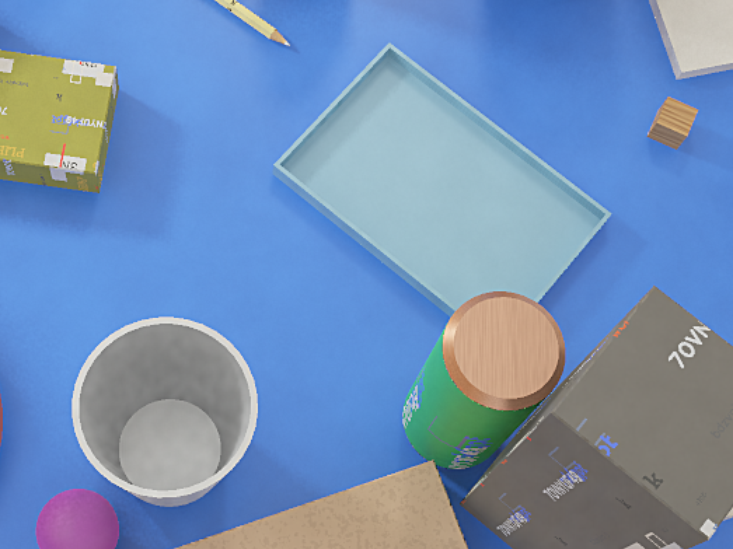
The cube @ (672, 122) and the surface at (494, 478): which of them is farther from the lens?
The cube @ (672, 122)
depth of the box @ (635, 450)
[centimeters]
52.0 centimetres
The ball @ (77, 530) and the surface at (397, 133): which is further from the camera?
The surface at (397, 133)
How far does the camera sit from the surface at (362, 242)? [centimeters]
74.3 centimetres
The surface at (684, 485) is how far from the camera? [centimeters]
51.7 centimetres
